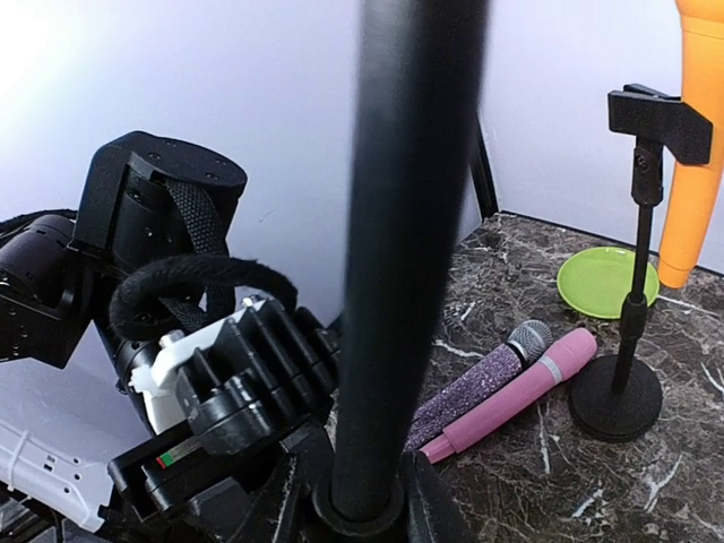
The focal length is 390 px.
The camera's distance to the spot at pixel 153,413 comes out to 13cm.
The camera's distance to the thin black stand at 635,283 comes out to 25cm.
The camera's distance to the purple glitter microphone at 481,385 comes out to 39cm.
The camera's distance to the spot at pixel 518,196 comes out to 70cm.
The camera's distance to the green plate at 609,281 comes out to 46cm.
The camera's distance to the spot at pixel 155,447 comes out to 12cm.
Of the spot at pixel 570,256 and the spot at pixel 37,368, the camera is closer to the spot at pixel 37,368.
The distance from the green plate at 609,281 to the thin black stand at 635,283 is 25cm.
